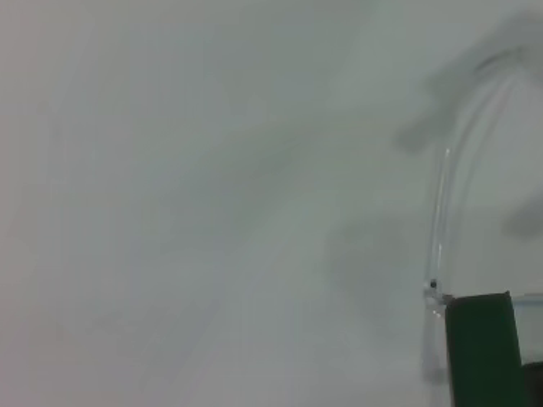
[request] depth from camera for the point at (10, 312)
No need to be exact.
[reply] Looks like 432 millimetres.
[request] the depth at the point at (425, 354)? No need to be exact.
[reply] The camera is 326 millimetres from the point at (425, 354).
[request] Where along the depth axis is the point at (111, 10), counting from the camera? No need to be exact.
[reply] 525 millimetres from the camera.
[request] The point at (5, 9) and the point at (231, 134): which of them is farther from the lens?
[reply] The point at (5, 9) lies farther out.
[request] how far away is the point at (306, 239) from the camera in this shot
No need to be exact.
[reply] About 377 millimetres.
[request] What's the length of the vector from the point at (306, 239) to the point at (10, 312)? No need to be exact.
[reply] 155 millimetres or so.
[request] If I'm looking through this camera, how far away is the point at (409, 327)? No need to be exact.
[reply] That's 335 millimetres.
